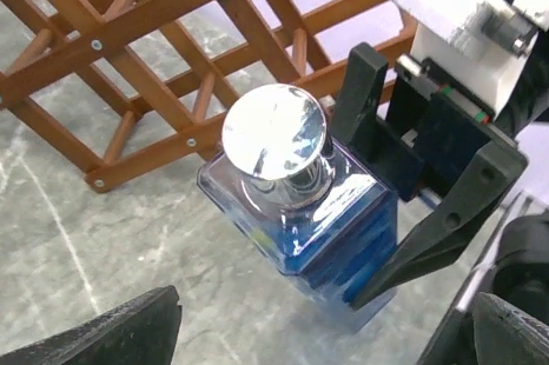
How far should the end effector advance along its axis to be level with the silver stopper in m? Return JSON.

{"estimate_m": 0.047}

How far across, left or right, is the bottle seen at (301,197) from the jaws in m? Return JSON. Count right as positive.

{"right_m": -0.011}

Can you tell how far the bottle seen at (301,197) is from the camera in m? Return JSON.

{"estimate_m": 0.182}

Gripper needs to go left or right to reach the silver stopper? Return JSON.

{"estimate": "left"}

